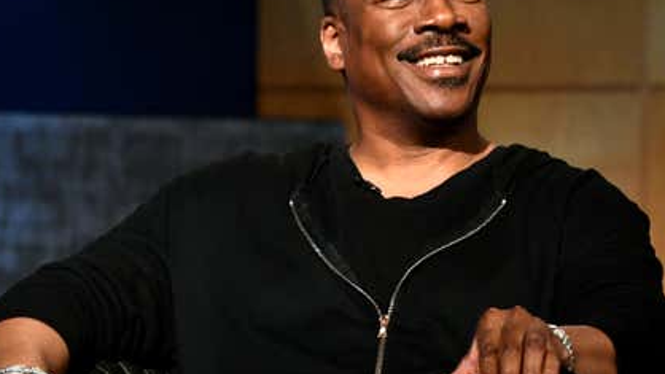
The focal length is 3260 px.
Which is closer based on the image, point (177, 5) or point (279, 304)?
point (279, 304)

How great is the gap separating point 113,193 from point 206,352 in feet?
6.55

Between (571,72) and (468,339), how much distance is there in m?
2.22

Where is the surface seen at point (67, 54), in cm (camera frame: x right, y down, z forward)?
(-63, -31, 771)

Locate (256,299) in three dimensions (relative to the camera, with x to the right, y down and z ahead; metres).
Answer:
(-0.11, 0.17, 4.88)

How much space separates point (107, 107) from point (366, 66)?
2.82 m

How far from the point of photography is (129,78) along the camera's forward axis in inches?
311

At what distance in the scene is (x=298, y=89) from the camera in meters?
8.00

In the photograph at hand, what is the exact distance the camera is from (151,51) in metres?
7.97

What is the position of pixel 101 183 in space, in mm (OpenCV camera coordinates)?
(-487, -7, 6866)

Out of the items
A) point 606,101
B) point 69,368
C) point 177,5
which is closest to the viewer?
point 69,368

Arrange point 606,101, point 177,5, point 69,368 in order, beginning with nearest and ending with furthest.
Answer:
point 69,368
point 606,101
point 177,5

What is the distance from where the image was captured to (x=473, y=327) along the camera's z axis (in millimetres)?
4690

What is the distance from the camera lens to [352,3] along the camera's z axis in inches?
204

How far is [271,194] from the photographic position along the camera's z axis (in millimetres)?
5093

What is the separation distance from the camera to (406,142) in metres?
5.15

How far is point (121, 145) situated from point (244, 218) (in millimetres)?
1848

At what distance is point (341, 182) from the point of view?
5.10 meters

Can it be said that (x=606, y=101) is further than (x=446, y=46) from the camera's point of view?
Yes

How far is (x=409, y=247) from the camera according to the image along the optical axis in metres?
4.82

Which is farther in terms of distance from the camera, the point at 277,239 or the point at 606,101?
the point at 606,101

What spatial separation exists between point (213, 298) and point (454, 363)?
46 centimetres

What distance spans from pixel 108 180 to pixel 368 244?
6.81 feet
